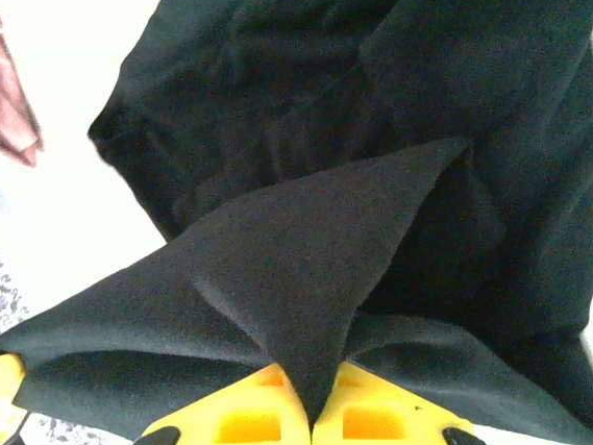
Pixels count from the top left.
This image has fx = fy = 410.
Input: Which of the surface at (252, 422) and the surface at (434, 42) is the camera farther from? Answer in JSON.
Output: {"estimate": "surface at (434, 42)"}
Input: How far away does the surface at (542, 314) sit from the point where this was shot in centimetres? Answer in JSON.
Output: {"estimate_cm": 17.5}
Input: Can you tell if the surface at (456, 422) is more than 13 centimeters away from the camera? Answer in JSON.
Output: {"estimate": false}
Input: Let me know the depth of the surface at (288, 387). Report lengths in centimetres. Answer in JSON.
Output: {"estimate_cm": 7.7}
